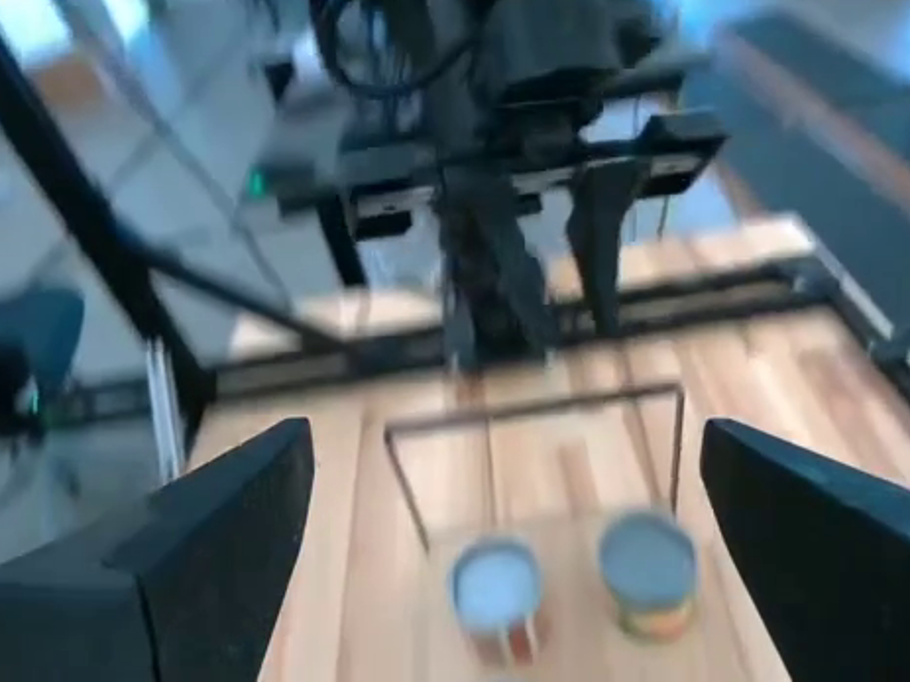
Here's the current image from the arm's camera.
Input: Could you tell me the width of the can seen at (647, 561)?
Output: 6.0 cm
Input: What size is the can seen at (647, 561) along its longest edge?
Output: 8.9 cm
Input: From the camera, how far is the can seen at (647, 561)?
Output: 42.4 cm
